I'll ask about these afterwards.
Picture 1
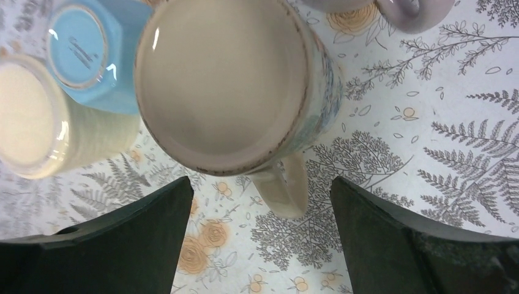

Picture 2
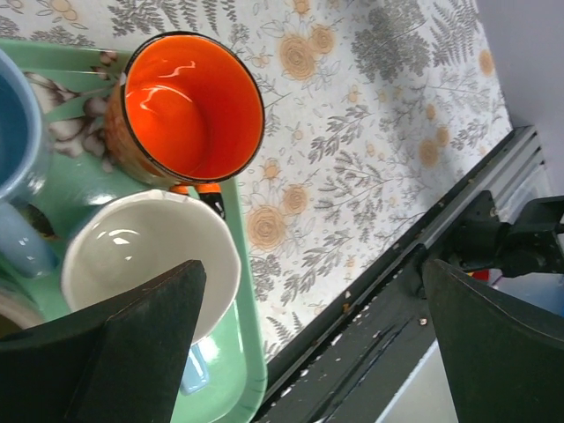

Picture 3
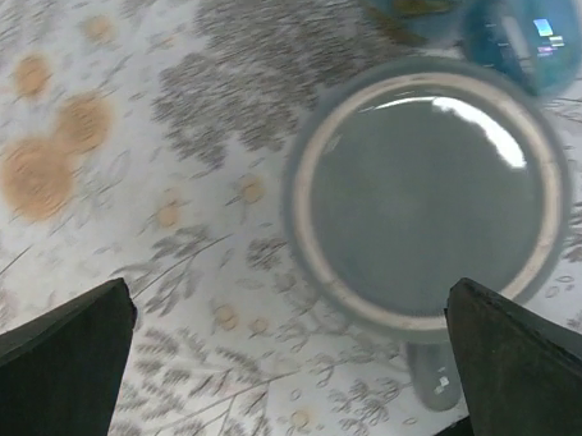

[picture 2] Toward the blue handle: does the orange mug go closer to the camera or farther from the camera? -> Closer.
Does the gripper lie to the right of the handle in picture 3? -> No.
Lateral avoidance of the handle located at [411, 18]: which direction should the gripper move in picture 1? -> Left.
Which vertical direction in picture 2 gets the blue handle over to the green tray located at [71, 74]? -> Up.
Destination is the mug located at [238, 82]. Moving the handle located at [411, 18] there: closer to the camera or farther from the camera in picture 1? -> Closer.
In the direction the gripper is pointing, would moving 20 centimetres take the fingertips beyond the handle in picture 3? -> Yes.
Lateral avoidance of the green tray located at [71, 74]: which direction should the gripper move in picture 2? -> Right.
